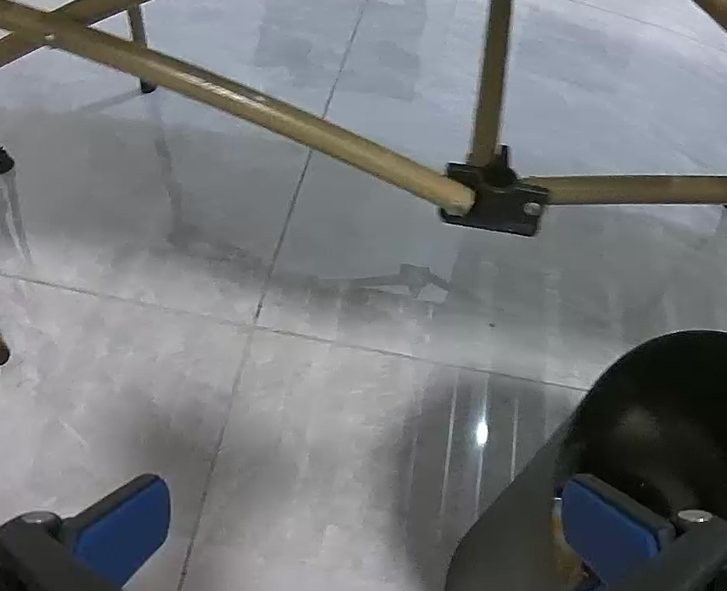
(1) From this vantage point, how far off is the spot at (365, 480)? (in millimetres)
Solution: 514
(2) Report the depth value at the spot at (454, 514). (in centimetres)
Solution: 50.2
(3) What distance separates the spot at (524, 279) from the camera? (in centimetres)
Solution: 64.6
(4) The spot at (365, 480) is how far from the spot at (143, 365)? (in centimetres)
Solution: 23.4
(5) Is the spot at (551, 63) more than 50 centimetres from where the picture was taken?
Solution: Yes
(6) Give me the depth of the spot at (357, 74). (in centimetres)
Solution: 81.9
